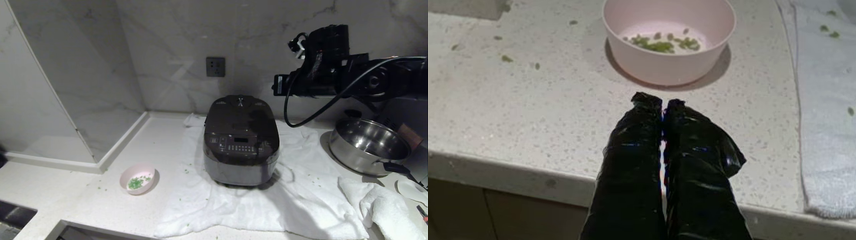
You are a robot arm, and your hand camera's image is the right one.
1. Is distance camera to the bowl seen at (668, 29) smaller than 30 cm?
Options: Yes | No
No
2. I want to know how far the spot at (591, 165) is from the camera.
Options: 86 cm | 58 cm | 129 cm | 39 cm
39 cm
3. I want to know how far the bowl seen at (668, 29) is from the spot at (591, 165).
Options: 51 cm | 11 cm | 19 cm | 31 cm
19 cm
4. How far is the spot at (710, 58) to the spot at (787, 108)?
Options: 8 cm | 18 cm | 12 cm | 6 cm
8 cm
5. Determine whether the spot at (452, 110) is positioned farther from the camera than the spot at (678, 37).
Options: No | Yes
No
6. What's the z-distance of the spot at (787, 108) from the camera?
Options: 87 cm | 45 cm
45 cm
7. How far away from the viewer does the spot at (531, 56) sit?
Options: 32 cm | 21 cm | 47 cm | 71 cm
47 cm
